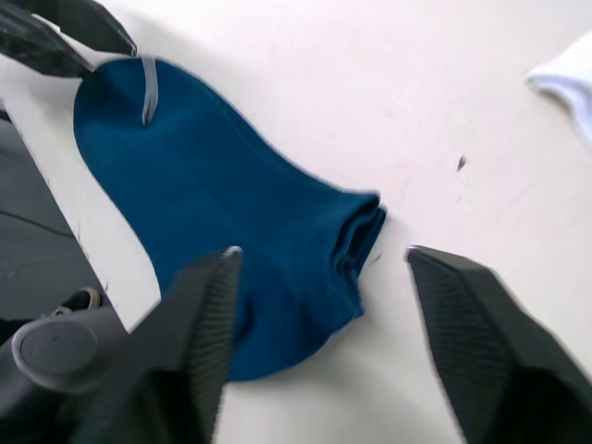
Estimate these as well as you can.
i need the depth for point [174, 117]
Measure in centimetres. 20.9 centimetres.
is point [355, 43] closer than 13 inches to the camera Yes.
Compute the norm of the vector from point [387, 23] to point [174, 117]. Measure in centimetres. 14.6 centimetres.
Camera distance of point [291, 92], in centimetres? 21.5 centimetres.
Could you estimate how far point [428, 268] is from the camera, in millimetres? 92 millimetres.
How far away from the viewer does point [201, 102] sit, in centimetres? 20.9 centimetres.
